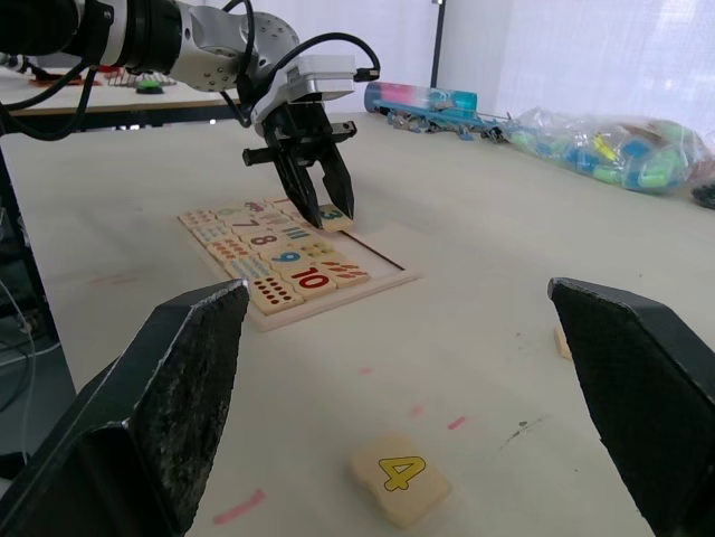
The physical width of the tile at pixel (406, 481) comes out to 0.036 m.
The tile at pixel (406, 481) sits 0.174 m from the camera.
